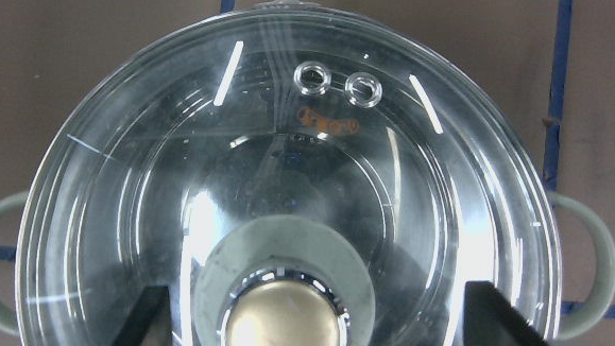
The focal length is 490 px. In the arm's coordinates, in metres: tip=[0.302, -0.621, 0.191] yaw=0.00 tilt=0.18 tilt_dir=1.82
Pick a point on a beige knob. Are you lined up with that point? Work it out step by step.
Beige knob: pixel (283, 326)
Spot straight below the gripper: (314, 297)
Gap right in the picture ≈ -0.011 m
Gap up in the picture ≈ -0.008 m
Picture right, in the arm's axes = (cos(yaw), sin(yaw)) = (cos(0.00), sin(0.00)) = (1.000, 0.000)
Picture up, in the arm's axes = (-sin(yaw), cos(yaw)) = (0.000, 1.000)
Move = gap right · picture right + gap up · picture up = -0.011 · (1.000, 0.000) + (-0.008) · (0.000, 1.000) = (-0.011, -0.008) m
New position = tip + move = (0.302, -0.621) + (-0.011, -0.008) = (0.291, -0.629) m
Distance to move = √((-0.011)² + (-0.008)²) = 0.014 m
Lined up (within 0.02 m)? 0.014 < 0.02, so yes
